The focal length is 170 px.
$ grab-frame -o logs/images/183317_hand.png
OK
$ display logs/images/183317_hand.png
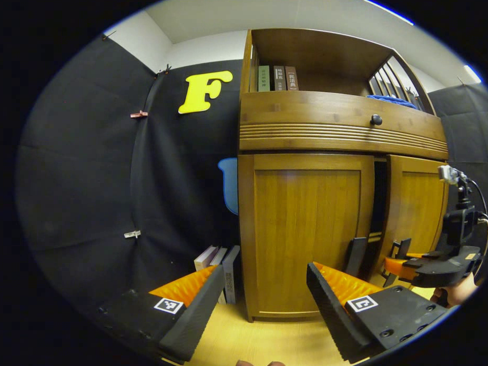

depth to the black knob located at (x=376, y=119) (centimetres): 24.1
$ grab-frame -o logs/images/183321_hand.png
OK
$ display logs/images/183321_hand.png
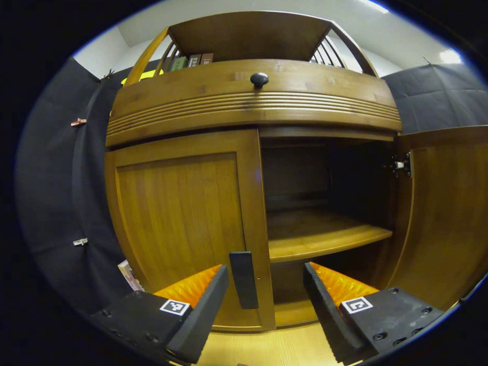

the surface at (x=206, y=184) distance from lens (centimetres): 24.3
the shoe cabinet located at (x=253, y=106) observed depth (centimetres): 22.3
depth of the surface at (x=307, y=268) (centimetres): 12.0
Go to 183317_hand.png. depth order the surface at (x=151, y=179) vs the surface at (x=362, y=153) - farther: surface at (x=151, y=179)
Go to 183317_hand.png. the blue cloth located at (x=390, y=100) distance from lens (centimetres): 30.4
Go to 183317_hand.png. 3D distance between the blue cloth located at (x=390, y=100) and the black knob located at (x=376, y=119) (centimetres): 23.5
